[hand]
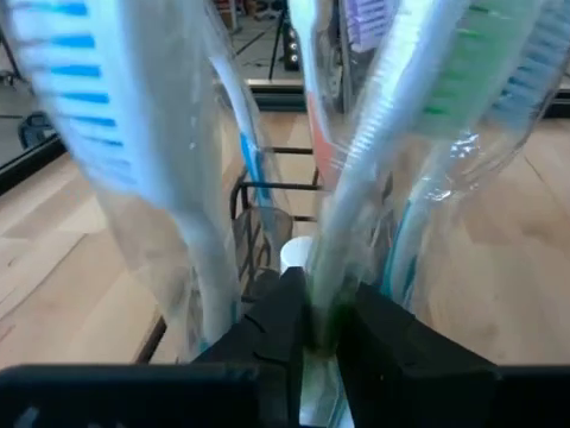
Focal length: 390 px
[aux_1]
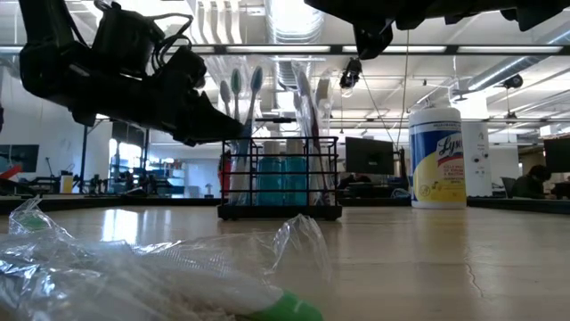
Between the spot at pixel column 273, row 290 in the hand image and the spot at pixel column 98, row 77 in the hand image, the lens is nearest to the spot at pixel column 98, row 77 in the hand image.
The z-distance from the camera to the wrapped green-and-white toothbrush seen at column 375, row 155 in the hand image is 3.0 inches.
